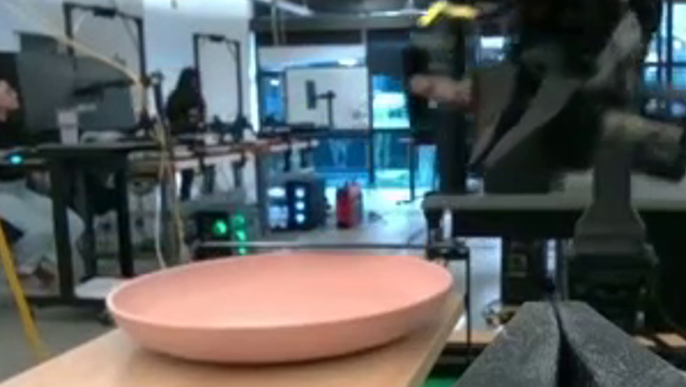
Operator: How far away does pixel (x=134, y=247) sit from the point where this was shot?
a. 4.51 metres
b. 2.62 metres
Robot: a
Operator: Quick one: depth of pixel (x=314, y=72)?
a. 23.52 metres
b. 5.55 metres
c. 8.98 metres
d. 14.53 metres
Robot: b
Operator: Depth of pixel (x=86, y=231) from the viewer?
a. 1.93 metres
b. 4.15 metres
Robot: b
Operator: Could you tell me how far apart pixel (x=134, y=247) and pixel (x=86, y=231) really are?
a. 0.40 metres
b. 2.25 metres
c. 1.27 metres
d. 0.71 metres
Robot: a
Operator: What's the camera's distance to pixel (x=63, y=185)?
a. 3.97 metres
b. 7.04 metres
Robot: a
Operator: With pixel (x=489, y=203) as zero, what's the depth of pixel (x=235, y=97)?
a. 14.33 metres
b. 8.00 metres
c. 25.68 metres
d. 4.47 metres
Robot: d
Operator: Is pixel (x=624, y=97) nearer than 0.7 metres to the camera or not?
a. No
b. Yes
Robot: b
